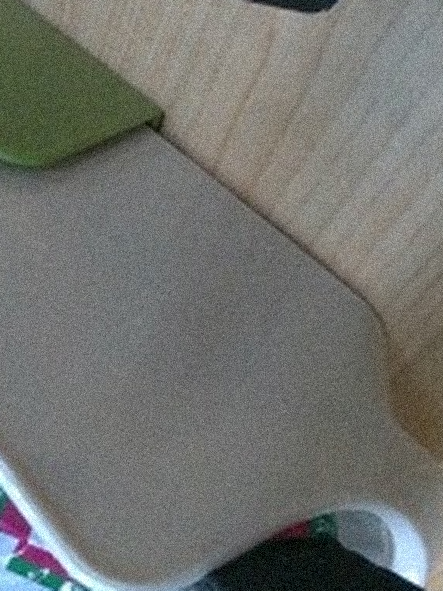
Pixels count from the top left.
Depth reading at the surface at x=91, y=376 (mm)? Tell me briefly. Approximately 94 mm.
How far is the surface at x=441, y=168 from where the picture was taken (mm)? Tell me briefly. Estimated at 156 mm.
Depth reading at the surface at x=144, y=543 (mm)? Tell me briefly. Around 76 mm.
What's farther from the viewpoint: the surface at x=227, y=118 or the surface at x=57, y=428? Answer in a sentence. I think the surface at x=227, y=118.
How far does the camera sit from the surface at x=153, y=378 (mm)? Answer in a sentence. The camera is 100 mm from the surface at x=153, y=378.
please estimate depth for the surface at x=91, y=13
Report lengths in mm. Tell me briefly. 218 mm from the camera.
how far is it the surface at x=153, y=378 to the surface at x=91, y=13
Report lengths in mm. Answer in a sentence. That's roughly 159 mm.
